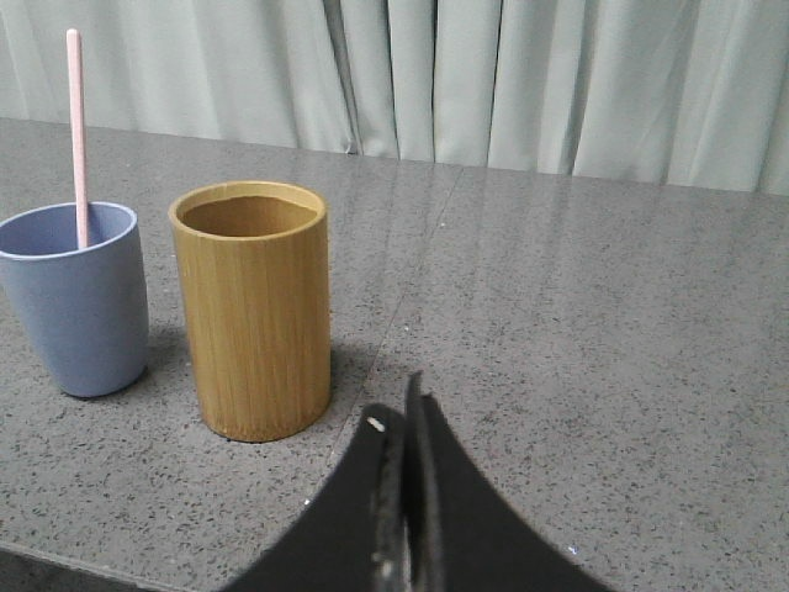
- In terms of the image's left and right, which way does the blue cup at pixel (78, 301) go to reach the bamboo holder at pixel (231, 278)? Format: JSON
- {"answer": "right"}
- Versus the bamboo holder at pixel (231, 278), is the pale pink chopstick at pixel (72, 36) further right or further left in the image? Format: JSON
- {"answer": "left"}
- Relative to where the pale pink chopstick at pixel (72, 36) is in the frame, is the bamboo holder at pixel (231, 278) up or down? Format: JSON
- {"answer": "down"}
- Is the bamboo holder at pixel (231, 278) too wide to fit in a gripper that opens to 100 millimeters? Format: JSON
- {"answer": false}
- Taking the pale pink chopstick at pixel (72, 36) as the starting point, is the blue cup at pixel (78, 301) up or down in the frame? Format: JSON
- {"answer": "down"}
